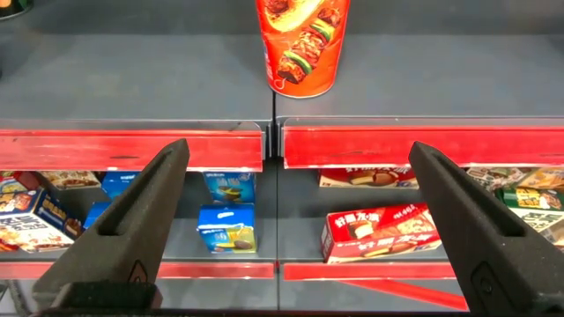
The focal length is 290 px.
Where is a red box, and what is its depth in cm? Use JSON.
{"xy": [383, 233], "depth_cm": 49.0}
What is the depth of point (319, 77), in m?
0.271
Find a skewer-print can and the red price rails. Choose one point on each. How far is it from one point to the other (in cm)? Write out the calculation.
Skewer-print can: at (303, 44), depth ≈ 24.5 cm
Red price rails: at (132, 144), depth ≈ 26.5 cm
Offset in the image plane ≈ 17.8 cm
Depth offset = 26.5 - 24.5 = 2.0 cm
Distance = √(offset in the image plane² + depth offset²) = √(17.8² + 2.0²) = 17.9 cm
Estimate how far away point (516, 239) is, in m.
0.075
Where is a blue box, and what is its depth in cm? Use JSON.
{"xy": [224, 230], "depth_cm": 47.5}
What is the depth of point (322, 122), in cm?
27.3
